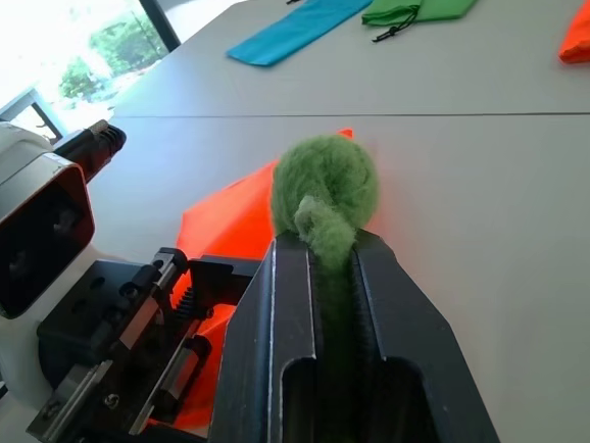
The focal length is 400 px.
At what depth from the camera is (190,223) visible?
0.317 m

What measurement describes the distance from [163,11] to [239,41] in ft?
2.159

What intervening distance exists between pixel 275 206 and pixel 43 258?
3.08 inches

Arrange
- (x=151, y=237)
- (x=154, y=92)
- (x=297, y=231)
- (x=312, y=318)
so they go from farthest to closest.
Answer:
(x=154, y=92), (x=151, y=237), (x=297, y=231), (x=312, y=318)

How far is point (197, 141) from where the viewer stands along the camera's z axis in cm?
44.9

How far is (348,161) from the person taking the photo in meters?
0.089

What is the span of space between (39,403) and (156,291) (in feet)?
0.187

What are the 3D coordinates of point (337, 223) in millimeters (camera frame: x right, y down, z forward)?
(9, 0, 83)

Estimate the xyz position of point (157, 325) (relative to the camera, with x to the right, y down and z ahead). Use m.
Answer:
(-0.050, 0.038, 0.146)

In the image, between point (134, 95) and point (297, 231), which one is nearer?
point (297, 231)

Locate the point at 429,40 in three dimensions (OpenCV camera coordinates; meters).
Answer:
(0.131, -0.177, 0.395)

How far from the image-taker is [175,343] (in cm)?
15.6

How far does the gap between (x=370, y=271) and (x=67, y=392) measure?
104 mm

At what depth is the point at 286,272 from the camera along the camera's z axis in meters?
0.074

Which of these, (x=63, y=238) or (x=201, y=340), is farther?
(x=201, y=340)

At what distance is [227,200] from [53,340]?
0.187 meters

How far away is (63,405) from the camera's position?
11.8 centimetres

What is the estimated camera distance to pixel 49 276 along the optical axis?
12.3 cm

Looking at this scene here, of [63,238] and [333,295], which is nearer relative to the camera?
[333,295]

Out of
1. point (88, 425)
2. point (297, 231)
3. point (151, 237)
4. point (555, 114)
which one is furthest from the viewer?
point (151, 237)

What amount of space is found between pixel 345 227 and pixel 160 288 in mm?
88

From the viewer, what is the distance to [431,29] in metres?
0.409

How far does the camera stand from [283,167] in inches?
3.51
